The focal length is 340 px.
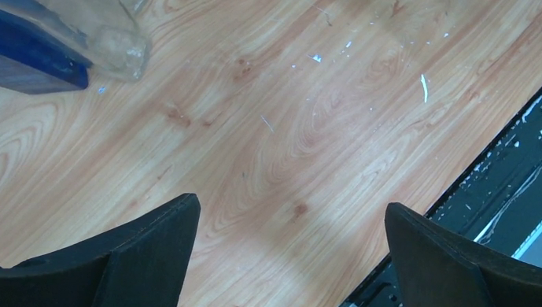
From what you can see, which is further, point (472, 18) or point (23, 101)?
point (472, 18)

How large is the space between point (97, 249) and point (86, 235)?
0.320 m

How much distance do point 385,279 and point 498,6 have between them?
368 mm

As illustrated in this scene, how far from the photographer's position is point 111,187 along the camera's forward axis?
366 mm

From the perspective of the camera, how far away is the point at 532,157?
41.6cm

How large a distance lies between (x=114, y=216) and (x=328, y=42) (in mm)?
302

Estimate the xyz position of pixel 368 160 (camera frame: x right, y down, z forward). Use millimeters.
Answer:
(115, 9, 395)

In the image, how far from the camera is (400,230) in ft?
0.398

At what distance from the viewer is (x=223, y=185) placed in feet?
1.240

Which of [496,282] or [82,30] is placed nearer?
[496,282]

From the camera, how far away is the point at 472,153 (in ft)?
1.339

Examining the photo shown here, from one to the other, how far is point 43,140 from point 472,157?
48.6 centimetres

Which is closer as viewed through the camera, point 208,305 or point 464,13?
point 208,305

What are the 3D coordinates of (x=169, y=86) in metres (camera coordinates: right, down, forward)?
(-0.108, -0.072, 0.371)

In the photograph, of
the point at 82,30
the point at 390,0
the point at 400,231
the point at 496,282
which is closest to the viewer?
the point at 496,282

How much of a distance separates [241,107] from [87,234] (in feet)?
0.690

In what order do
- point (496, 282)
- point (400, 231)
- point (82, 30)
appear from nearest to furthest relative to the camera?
point (496, 282), point (400, 231), point (82, 30)

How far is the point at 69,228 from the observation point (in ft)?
1.186

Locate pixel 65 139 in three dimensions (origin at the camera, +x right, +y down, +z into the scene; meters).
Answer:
(-0.211, -0.014, 0.361)

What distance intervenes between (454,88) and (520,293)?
1.340ft

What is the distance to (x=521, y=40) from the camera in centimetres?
41.5

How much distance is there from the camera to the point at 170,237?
0.120 meters

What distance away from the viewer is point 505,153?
1.357ft
